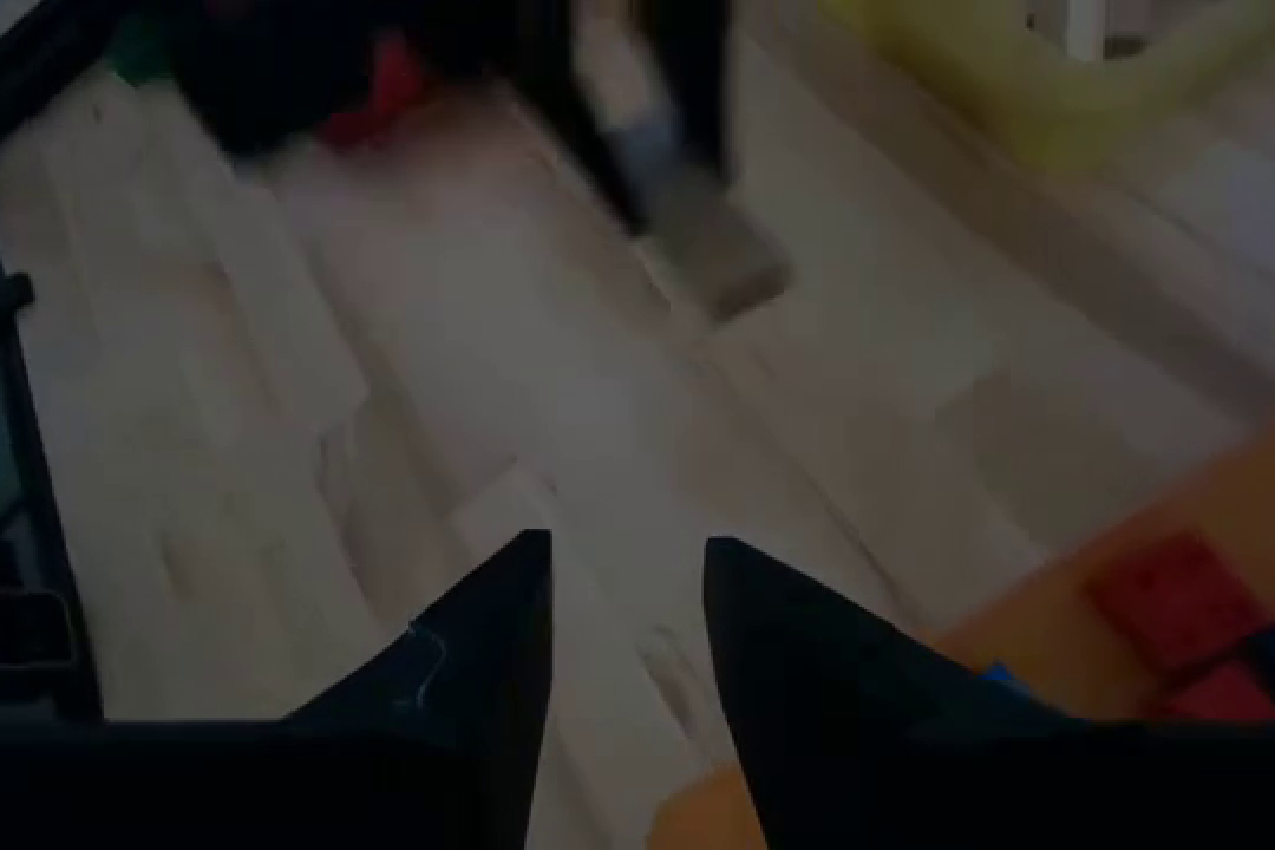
As a diptych made by cutting this image in two, which panel omits the part of the yellow tray @ column 1058, row 107, right or left?
A) left B) right
A) left
Drag the small red block @ column 1174, row 598 horizontally toward the nearest side edge of the frame. Which of its sides is at the back, right or left?
A) left B) right
A) left
